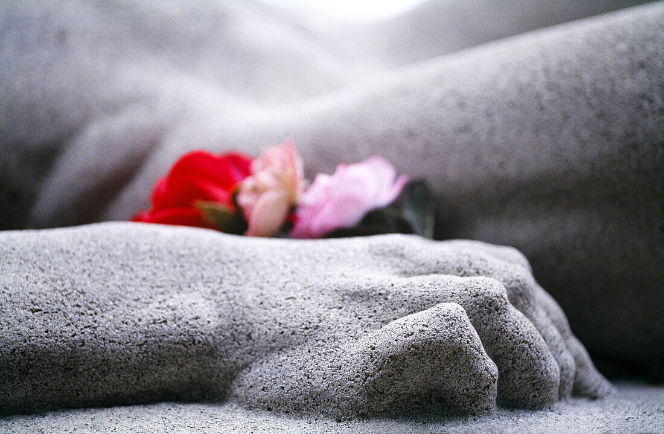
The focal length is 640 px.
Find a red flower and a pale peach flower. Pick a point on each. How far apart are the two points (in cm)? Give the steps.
Red flower: pixel (195, 188), depth ~ 31.0 cm
Pale peach flower: pixel (271, 189), depth ~ 30.1 cm
Offset in the image plane ~ 3.7 cm
Depth offset = 31.0 - 30.1 = 0.9 cm
Total distance = sqrt(offset in the image plane**2 + depth offset**2) = sqrt(3.7**2 + 0.9**2) = 3.8 cm
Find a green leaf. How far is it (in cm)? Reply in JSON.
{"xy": [419, 207], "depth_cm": 32.8}
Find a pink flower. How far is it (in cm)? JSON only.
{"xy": [346, 196], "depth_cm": 29.2}
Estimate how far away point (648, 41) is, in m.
0.312
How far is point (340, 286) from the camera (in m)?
0.237
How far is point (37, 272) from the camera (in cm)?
23.8
